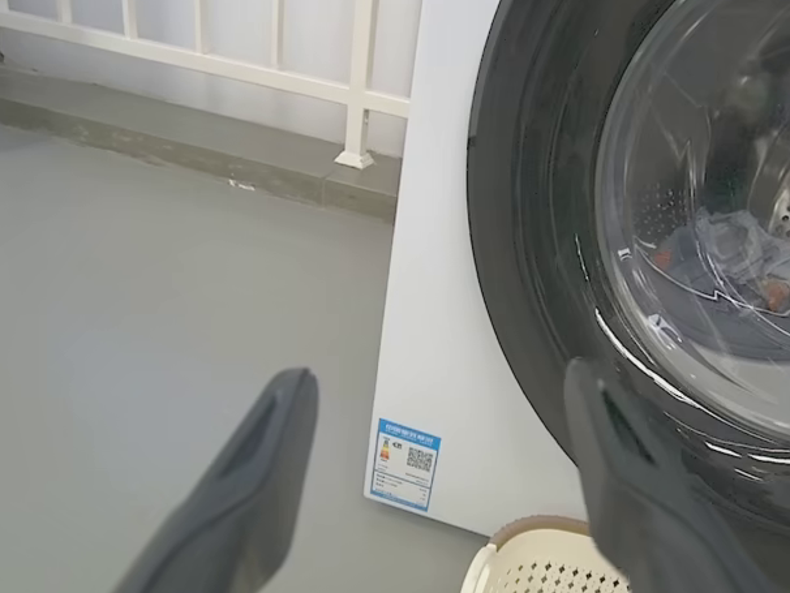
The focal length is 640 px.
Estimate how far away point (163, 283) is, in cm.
91.0
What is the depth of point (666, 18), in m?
0.401
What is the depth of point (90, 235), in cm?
98.8
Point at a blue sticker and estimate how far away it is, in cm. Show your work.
Position in the image: (406, 450)
Edge pixels: (373, 459), (434, 471)
Apparent size = sqrt((434 - 373)^2 + (471 - 459)^2) = 62 px
Actual size: about 5.9 cm
Depth = focal length * actual size / apparent size = 640 * 5.9 / 62 = 60.9 cm
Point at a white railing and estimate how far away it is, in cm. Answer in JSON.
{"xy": [365, 101], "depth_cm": 115.3}
